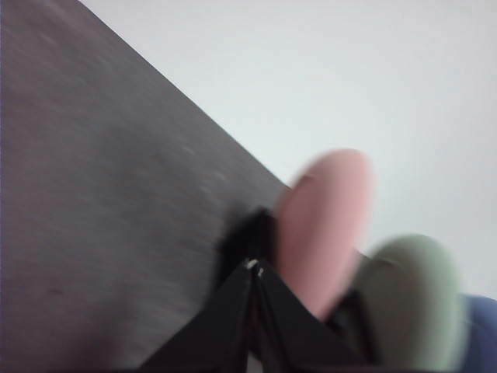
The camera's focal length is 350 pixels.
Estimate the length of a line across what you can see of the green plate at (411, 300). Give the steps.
True span ≈ 10.9 cm
Opposite edges: (368, 323), (461, 292)
Apparent span = √((461 − 368)² + (323 − 292)²) = 98 px
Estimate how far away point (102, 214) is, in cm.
31.9
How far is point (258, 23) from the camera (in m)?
0.651
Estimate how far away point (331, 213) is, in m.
0.279
